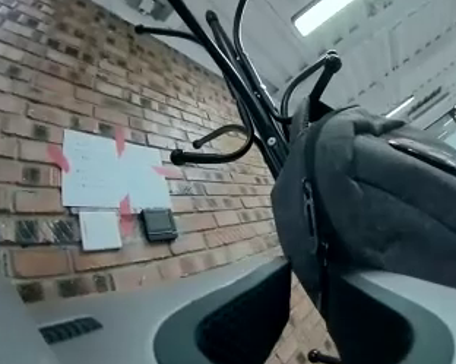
distance camera pixel (250, 240)
[m] Digits only.

0.860

Tell me which of the grey bag at (432, 206) and the coat stand at (231, 50) is more distant from the lens.

coat stand

which one is more distant pixel (402, 54) or pixel (352, 164)

pixel (402, 54)

Estimate how far from the lens pixel (156, 96) is. [m] Digits only.

0.933

How much farther than pixel (342, 244) is pixel (384, 15) from the camera, in m? Digits only.

1.560

Depth to pixel (215, 89), please. [m] Digits only.

1.372

